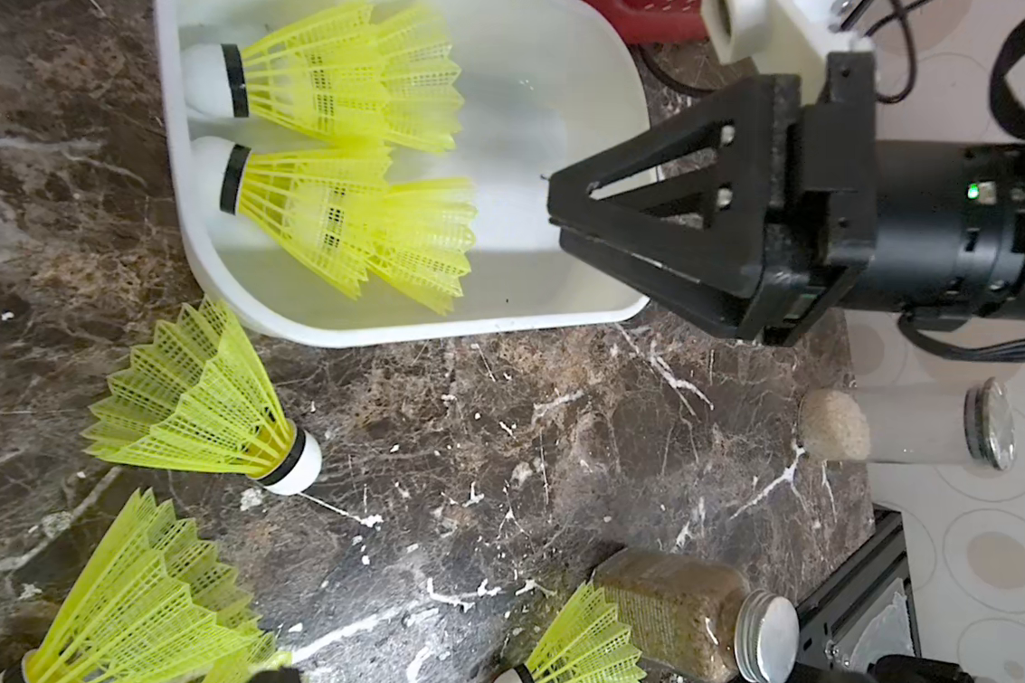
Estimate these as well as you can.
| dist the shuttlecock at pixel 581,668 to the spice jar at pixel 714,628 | 73mm |
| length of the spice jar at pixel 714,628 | 119mm |
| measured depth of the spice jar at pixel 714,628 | 320mm |
